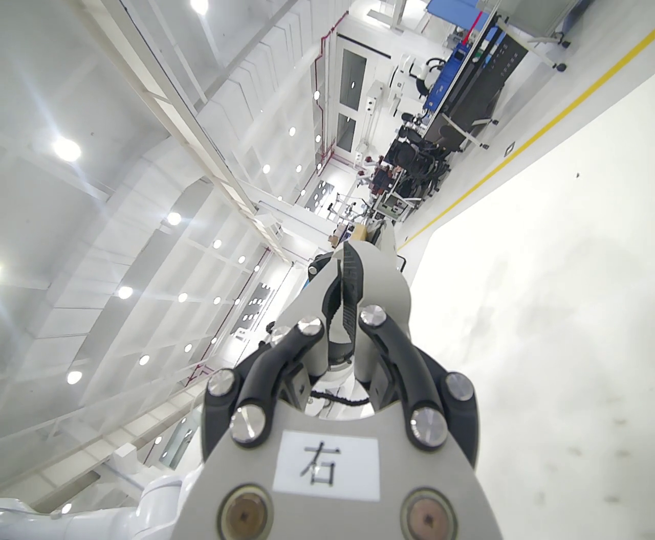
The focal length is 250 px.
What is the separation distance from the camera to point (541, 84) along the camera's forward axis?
1.863 metres

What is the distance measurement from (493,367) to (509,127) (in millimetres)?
2795

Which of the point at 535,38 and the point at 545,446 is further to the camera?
the point at 535,38

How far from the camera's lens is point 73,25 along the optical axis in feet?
6.219

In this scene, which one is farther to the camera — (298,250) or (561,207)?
(298,250)

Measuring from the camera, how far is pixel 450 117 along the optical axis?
2.586 metres

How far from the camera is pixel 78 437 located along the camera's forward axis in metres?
3.143

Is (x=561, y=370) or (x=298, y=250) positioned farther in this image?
(x=298, y=250)

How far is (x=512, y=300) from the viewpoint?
0.259 metres

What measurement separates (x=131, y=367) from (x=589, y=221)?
5.478 metres

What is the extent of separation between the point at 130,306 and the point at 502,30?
17.358 ft

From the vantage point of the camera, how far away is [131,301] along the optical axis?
138.52 inches

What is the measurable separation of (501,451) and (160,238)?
14.823 feet

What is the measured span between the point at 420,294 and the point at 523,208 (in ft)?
0.916

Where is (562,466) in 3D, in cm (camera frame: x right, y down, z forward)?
(15.7, 14.0, 13.5)

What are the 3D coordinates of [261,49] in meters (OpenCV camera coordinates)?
(-0.915, -3.057, 3.570)

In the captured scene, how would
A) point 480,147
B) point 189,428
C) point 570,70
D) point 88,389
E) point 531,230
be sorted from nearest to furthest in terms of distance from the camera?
point 531,230 < point 570,70 < point 480,147 < point 88,389 < point 189,428

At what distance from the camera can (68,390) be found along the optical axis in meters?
2.987

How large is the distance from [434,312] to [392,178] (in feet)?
14.501

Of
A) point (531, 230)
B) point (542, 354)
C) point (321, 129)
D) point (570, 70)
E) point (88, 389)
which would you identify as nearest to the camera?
point (542, 354)

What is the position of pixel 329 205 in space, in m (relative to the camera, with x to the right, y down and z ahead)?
(0.160, -1.198, 6.130)

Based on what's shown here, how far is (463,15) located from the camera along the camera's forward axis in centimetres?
387.1

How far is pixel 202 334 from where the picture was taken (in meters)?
5.300
